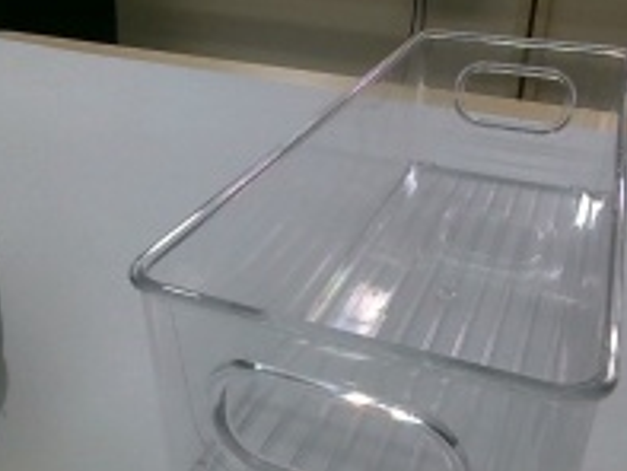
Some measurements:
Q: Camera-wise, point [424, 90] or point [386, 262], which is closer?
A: point [386, 262]
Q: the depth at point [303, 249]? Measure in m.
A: 0.247
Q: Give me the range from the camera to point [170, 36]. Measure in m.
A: 1.807
